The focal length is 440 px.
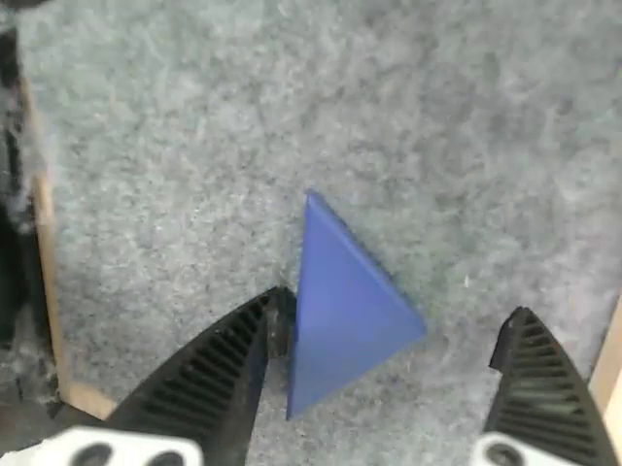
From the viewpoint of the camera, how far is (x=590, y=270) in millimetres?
116

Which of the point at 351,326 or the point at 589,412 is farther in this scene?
the point at 351,326

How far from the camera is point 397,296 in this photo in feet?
0.36

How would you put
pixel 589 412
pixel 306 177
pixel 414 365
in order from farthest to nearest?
1. pixel 414 365
2. pixel 306 177
3. pixel 589 412

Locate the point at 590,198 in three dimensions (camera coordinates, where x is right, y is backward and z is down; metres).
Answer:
(0.066, -0.108, -0.009)

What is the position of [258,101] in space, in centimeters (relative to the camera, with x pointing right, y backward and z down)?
(-1.4, -9.7, -2.9)

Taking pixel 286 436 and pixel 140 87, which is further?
pixel 286 436

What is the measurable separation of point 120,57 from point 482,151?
3.25 inches

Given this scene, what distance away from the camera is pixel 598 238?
11.2 centimetres

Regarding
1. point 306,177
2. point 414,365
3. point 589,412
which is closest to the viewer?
point 589,412

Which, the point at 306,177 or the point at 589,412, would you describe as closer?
the point at 589,412

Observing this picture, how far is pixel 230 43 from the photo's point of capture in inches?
3.62

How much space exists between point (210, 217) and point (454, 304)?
6.8cm

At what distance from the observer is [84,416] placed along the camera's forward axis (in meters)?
0.13

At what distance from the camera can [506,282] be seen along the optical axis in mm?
117

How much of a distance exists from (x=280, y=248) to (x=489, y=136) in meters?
0.06

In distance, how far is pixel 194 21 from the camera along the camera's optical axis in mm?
90

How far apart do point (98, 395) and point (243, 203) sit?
7.5 cm

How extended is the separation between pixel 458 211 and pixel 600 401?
0.07 metres

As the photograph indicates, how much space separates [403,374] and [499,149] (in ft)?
0.22

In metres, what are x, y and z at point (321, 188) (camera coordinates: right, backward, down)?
(0.000, -0.105, -0.011)

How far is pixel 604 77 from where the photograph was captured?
98mm

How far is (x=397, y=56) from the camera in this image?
9.5cm
